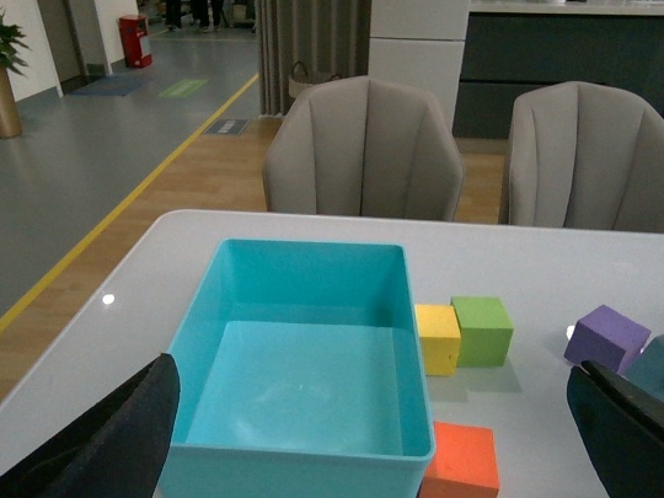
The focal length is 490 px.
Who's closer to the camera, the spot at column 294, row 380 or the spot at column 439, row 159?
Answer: the spot at column 294, row 380
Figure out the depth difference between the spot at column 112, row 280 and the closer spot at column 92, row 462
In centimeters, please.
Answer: around 67.6 centimeters
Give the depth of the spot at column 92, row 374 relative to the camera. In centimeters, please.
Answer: around 56.6 centimeters
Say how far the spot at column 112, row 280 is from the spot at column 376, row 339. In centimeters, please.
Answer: around 41.8 centimeters
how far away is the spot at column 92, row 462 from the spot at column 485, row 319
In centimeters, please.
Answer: around 53.4 centimeters
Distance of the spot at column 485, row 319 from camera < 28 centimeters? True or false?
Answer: false
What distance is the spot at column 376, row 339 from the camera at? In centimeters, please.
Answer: around 62.3 centimeters
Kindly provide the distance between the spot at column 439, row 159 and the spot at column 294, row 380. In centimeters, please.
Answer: around 59.1 centimeters
